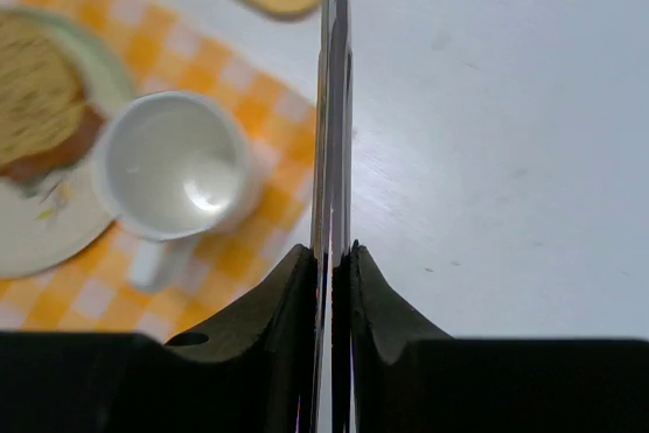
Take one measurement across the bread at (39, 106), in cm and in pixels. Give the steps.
True size ≈ 10.8 cm
Endpoints: (39, 27), (39, 175)
Size in pixels = 175 - 27 = 148 px
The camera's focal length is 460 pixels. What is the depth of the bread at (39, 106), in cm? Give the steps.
Distance = focal length · true size / size in pixels = 460 · 10.8 / 148 = 33.6 cm
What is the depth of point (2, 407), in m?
0.031
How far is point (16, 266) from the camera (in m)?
0.343
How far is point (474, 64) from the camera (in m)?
0.382
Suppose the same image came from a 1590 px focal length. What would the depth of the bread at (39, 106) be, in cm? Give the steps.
Distance = focal length · true size / size in pixels = 1590 · 10.8 / 148 = 116.0 cm
